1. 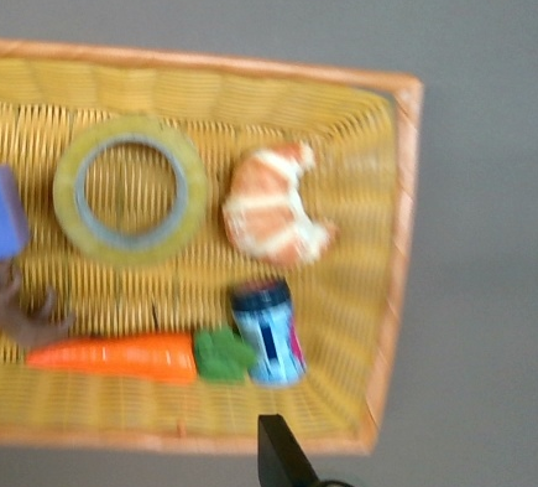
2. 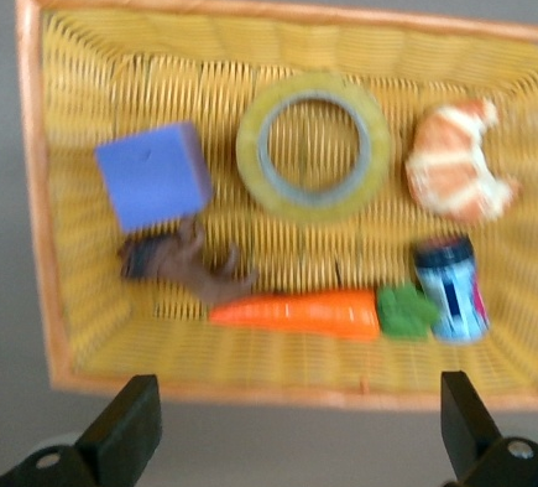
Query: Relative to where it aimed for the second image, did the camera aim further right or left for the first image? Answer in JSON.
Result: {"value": "right"}
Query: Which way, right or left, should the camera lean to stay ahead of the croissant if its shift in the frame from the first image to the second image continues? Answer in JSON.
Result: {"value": "right"}
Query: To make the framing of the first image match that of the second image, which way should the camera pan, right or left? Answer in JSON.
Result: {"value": "left"}
